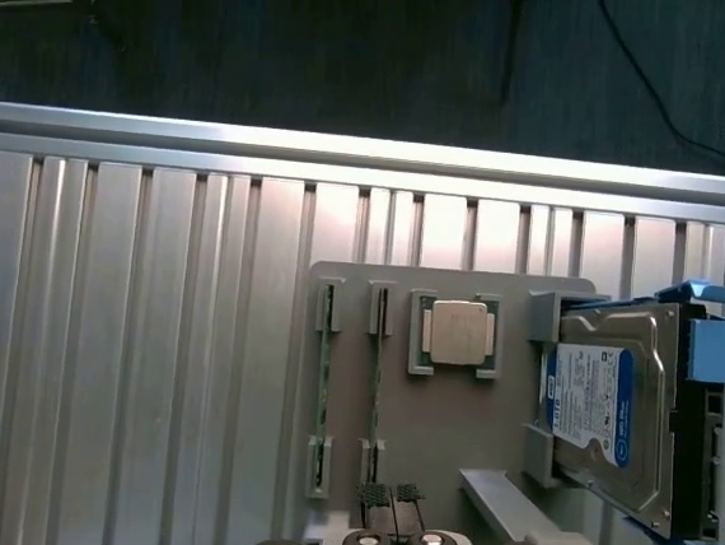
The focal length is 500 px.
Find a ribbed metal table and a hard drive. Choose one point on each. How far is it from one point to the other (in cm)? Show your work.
Ribbed metal table: pixel (111, 382), depth ≈ 35.5 cm
Hard drive: pixel (607, 408), depth ≈ 26.1 cm
Gap in the image plane ≈ 30.8 cm
Depth gap = 35.5 - 26.1 = 9.4 cm
Straight-line distance = sqrt(gap in the image plane^2 + depth gap^2) = sqrt(30.8^2 + 9.4^2) = 32.2 cm
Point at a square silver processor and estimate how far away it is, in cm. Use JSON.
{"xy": [457, 334], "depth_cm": 34.4}
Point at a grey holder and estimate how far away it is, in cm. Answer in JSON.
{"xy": [518, 306], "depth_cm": 36.1}
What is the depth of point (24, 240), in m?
0.359
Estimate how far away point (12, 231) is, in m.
0.357
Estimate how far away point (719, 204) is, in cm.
37.7
